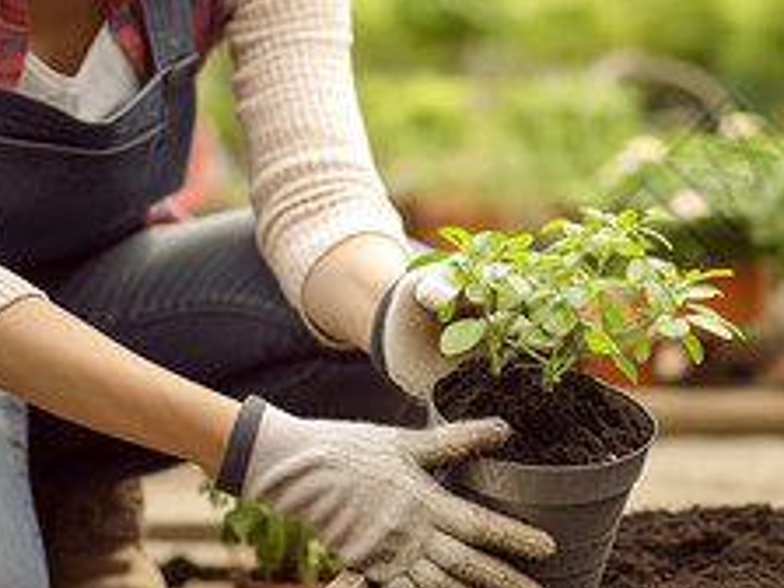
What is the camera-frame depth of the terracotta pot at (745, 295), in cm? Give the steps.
Edges: (742, 264), (742, 329)
Physical span across the line of sight ≈ 15.1 cm
Apparent span = 329 - 264 = 65 px
Focal length ≈ 1750 px
Depth = focal length * physical span / apparent span = 1750 * 15.1 / 65 = 406.5 cm
